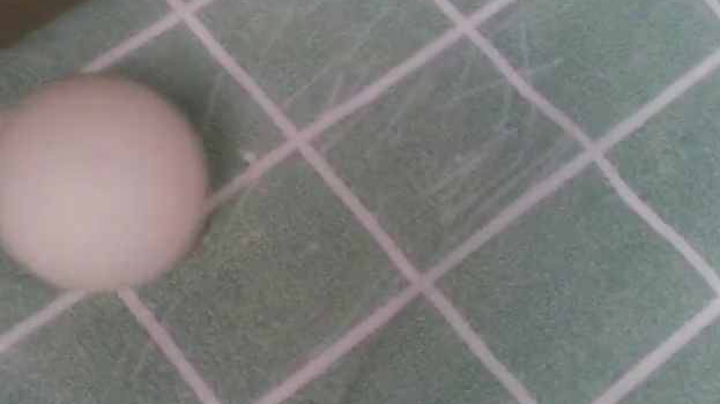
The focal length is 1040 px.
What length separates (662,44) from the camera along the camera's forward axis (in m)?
0.240

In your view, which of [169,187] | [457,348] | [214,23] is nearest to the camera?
[169,187]

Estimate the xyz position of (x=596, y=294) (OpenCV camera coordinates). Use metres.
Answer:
(0.047, 0.019, 0.214)

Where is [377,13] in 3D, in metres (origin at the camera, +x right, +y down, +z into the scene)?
(0.004, -0.041, 0.232)

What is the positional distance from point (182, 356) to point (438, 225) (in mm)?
59

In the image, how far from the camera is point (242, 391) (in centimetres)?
19.5

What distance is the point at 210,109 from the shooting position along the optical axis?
0.711 feet

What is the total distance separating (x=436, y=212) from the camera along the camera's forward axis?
21.6cm

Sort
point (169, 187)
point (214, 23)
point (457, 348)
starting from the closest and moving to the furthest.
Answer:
point (169, 187), point (457, 348), point (214, 23)

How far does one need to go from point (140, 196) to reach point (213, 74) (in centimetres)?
4.9

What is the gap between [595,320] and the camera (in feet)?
0.695

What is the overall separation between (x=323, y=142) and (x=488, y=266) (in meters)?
0.042

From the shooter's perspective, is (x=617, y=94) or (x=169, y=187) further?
(x=617, y=94)

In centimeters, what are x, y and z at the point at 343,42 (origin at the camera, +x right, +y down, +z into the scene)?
(-0.4, -3.5, 22.8)

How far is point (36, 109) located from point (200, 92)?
0.043m

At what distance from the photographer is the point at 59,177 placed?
177 millimetres

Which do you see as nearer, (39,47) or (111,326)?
(111,326)

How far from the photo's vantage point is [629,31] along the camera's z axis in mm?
240

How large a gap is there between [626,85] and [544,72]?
0.018 metres

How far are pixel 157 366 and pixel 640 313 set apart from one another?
0.316 feet

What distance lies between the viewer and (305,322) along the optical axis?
7.96 inches

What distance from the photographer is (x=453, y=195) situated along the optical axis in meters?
0.218

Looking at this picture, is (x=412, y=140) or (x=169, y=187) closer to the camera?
(x=169, y=187)
